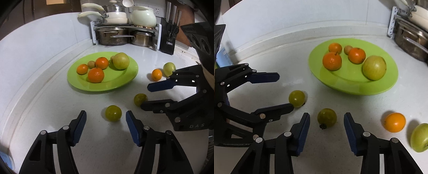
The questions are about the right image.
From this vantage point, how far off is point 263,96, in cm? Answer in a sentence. In camera coordinates, point 263,96 has a depth of 19.1 centimeters.
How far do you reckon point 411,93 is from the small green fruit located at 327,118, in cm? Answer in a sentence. A straight line from point 411,93 to the small green fruit located at 327,118 would be 20.8 centimeters long.
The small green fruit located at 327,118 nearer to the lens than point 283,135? no
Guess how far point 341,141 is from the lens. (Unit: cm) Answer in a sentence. The range from the camera to point 341,141 is 12.7 centimeters.
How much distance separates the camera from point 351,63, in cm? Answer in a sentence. Seen from the camera, point 351,63 lies at a depth of 22.7 centimeters.
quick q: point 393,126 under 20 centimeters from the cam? yes
